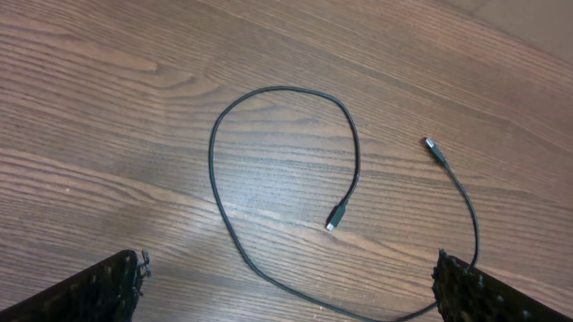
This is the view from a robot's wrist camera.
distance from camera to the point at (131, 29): 0.32 m.
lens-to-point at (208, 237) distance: 0.31 m.
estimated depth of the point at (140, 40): 0.32 m.
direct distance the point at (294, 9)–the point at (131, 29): 0.19 m.
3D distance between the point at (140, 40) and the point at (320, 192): 0.25 m.
